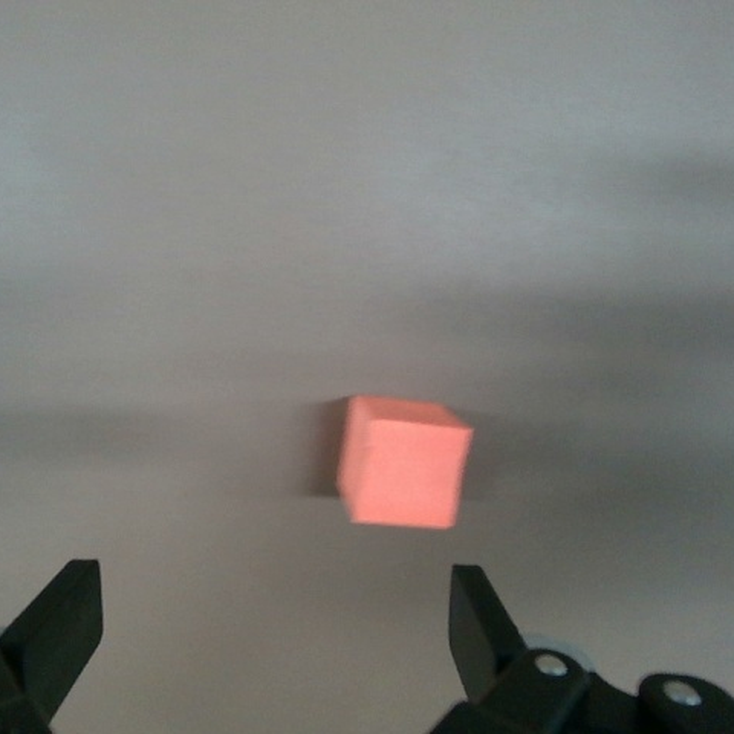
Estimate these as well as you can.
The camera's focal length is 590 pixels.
the orange block forward separation from the gripper tips along the tool axis:
174 mm
the orange block offset left or right of the gripper:
right by 62 mm
vertical aim offset for the orange block, gripper frame:
up by 5 mm
